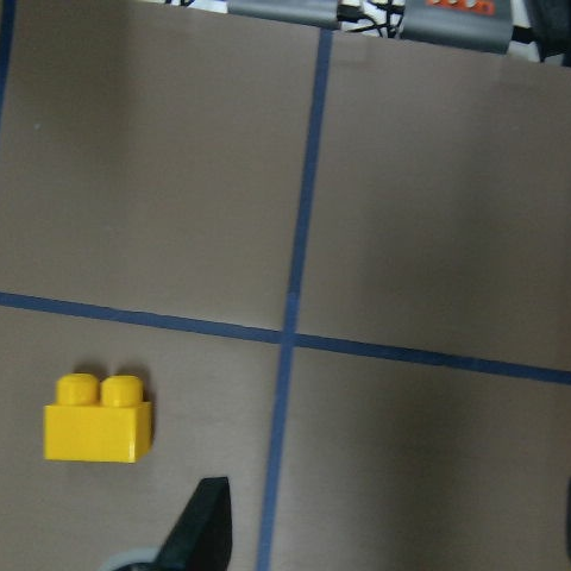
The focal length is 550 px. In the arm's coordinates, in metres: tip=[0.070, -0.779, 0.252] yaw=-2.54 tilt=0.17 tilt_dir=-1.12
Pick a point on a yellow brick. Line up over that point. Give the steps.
Yellow brick: pixel (99, 419)
Spot straight below the gripper: (371, 382)
Gap right in the image ≈ -0.189 m
Gap up in the image ≈ -0.018 m
Image right, in the arm's axes = (cos(yaw), sin(yaw)) = (cos(-2.54), sin(-2.54)) = (-0.824, -0.566)
Image up, in the arm's axes = (-sin(yaw), cos(yaw)) = (0.566, -0.824)
Move = gap right * image right + gap up * image up = -0.189 * (-0.824, -0.566) + (-0.018) * (0.566, -0.824) = (0.146, 0.122) m
Target = tip + move = (0.070, -0.779) + (0.146, 0.122) = (0.216, -0.657) m
Distance to move = sqrt(0.146^2 + 0.122^2) = 0.190 m
Lined up to begin with (within 0.02 m)? 0.190 >= 0.02, so no
